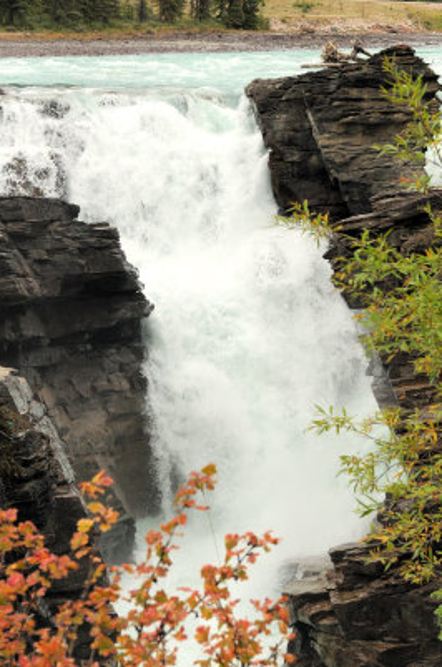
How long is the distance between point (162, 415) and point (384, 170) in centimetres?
954

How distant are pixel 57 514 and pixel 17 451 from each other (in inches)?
71.0

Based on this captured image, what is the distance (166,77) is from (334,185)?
61.7 feet

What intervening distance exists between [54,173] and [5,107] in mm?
2645

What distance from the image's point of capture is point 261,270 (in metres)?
22.1

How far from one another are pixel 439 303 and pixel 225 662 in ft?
12.5

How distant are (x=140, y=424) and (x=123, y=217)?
23.0 feet

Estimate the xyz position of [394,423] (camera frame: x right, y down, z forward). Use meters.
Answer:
(1.73, 0.90, 7.20)

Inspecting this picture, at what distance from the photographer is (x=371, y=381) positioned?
19.9 meters

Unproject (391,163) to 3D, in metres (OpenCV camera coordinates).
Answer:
(4.95, -4.91, 21.48)

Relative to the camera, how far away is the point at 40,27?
6771cm

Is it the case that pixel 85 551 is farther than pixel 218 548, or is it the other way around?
pixel 218 548

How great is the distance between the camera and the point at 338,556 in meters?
12.5

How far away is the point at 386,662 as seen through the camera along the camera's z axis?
12.0 metres

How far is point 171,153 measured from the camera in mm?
24465

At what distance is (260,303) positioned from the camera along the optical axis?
21575 millimetres

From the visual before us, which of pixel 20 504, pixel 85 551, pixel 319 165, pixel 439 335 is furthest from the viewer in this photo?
pixel 319 165

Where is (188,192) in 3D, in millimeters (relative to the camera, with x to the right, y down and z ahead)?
(-1058, -4596, 24091)

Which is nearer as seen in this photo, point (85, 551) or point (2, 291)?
point (85, 551)

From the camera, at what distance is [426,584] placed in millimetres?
11907

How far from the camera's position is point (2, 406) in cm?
1175

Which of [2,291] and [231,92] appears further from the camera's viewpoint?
[231,92]

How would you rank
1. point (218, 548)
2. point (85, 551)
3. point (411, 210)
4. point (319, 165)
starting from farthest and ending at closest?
point (319, 165), point (218, 548), point (411, 210), point (85, 551)
